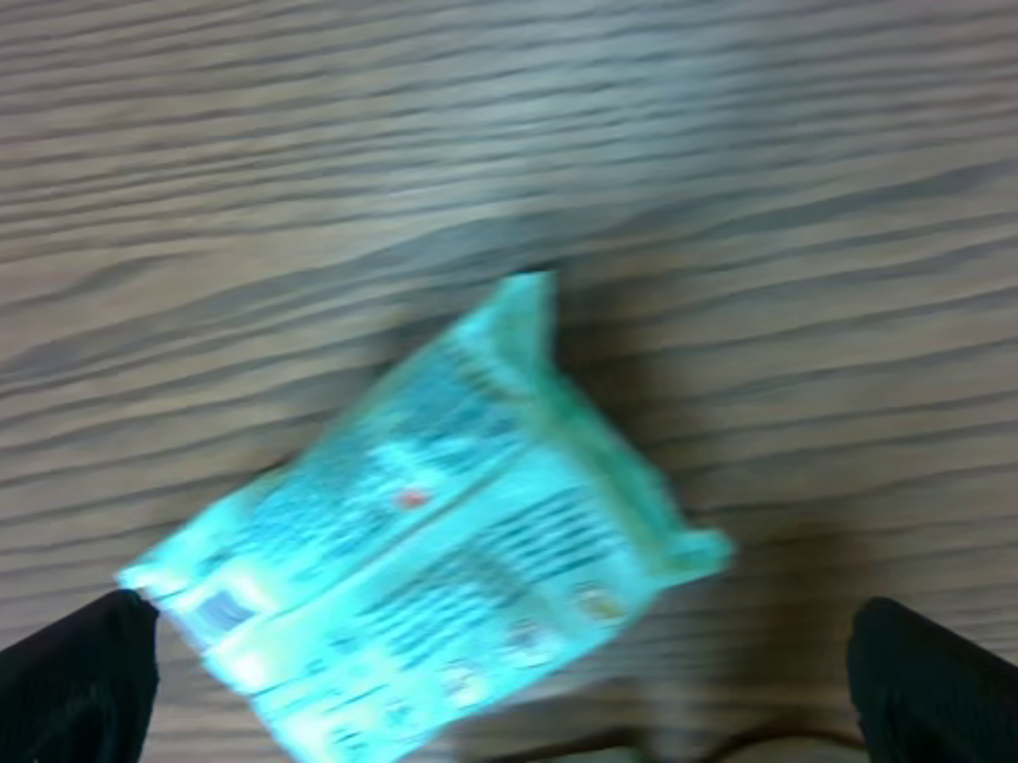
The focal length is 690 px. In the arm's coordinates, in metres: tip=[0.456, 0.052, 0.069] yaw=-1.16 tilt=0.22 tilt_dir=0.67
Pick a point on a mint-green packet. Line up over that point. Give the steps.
Mint-green packet: at (444, 554)
Where the gripper would land: (533, 504)
Error right in the picture ~ -0.020 m
Error up in the picture ~ -0.013 m
Picture right, in the arm's axes = (cos(yaw), sin(yaw)) = (cos(-1.16), sin(-1.16)) = (0.399, -0.917)
Picture up, in the arm's axes = (-sin(yaw), cos(yaw)) = (0.917, 0.399)
Move = error right * picture right + error up * picture up = -0.020 * (0.399, -0.917) + (-0.013) * (0.917, 0.399) = (-0.020, 0.013) m
Goal = tip + move = (0.456, 0.052) + (-0.020, 0.013) = (0.436, 0.065) m
Distance to move = sqrt((-0.020)**2 + 0.013**2) = 0.024 m
Already lined up (within 0.02 m)? 0.024 >= 0.02, so no
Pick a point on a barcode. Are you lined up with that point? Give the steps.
Barcode: at (221, 613)
Where the gripper would land: (533, 504)
Error right in the picture ~ -0.072 m
Error up in the picture ~ -0.033 m
Picture right, in the arm's axes = (cos(yaw), sin(yaw)) = (cos(-1.16), sin(-1.16)) = (0.399, -0.917)
Picture up, in the arm's axes = (-sin(yaw), cos(yaw)) = (0.917, 0.399)
Move = error right * picture right + error up * picture up = -0.072 * (0.399, -0.917) + (-0.033) * (0.917, 0.399) = (-0.059, 0.053) m
Goal = tip + move = (0.456, 0.052) + (-0.059, 0.053) = (0.397, 0.105) m
Distance to move = sqrt((-0.059)**2 + 0.053**2) = 0.079 m
Lined up (within 0.02 m)? 0.079 >= 0.02, so no
